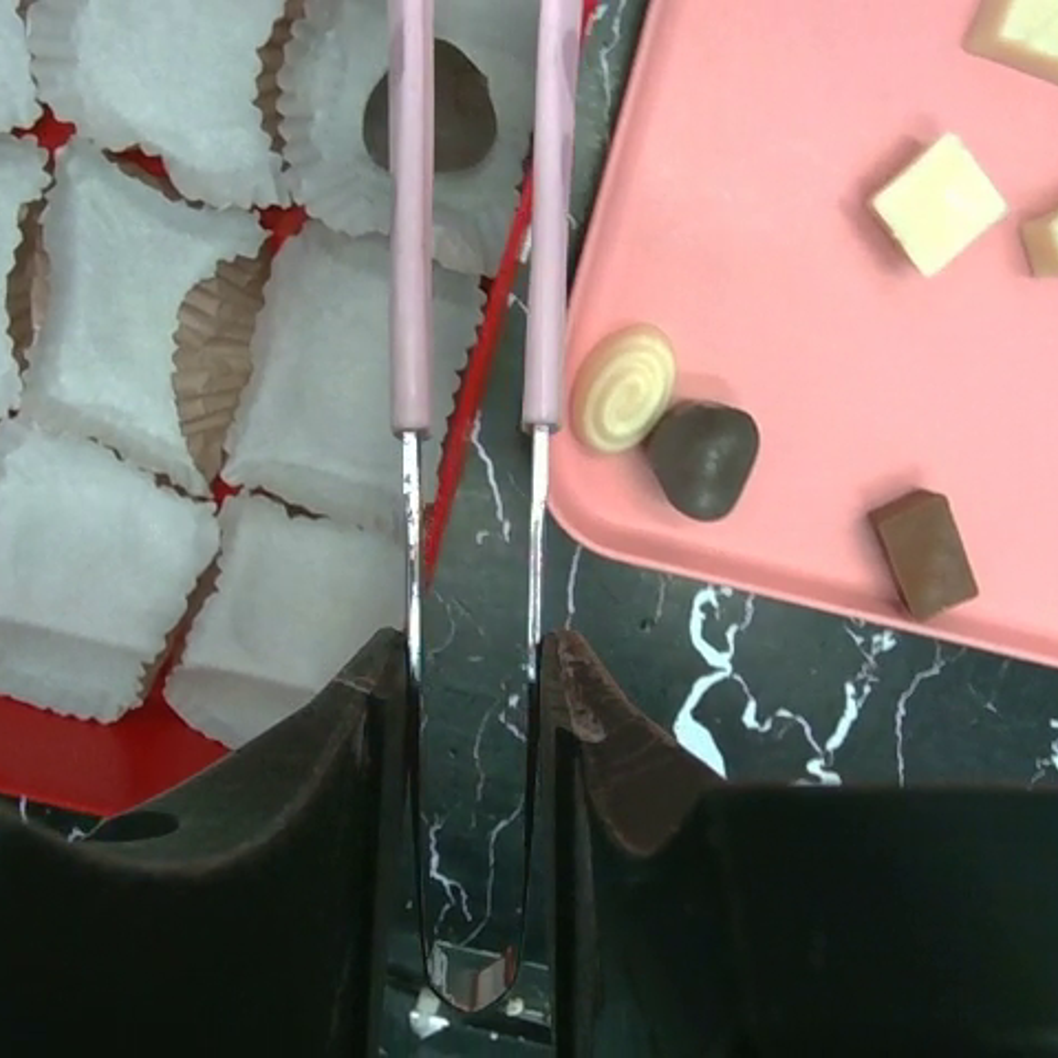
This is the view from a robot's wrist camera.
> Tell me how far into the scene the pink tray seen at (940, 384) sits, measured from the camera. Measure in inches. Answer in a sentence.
The camera is separated from the pink tray seen at (940, 384) by 11.2 inches.
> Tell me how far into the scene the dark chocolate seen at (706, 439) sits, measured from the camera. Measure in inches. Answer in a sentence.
The camera is separated from the dark chocolate seen at (706, 439) by 10.4 inches.
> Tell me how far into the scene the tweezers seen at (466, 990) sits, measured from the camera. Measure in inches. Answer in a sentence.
The camera is separated from the tweezers seen at (466, 990) by 14.1 inches.
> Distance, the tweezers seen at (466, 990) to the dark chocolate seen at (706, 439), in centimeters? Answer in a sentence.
The segment joining the tweezers seen at (466, 990) and the dark chocolate seen at (706, 439) has a length of 23.0 centimeters.
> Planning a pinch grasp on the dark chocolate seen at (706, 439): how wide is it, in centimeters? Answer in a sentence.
Edge to edge, the dark chocolate seen at (706, 439) spans 3.0 centimeters.
